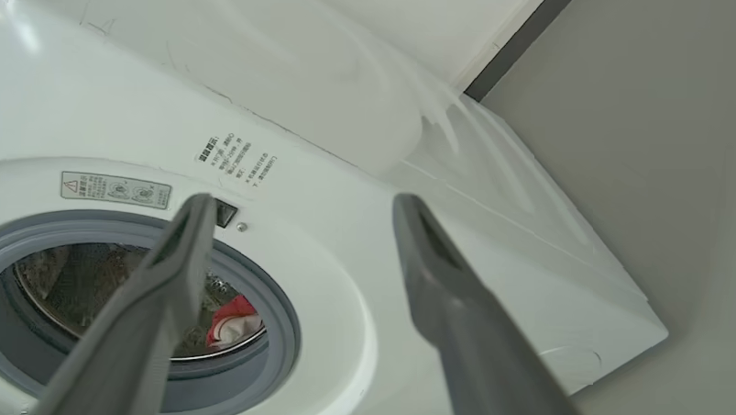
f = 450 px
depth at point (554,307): 44.8 centimeters
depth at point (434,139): 49.8 centimeters
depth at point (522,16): 87.1 centimeters
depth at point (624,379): 55.2 centimeters
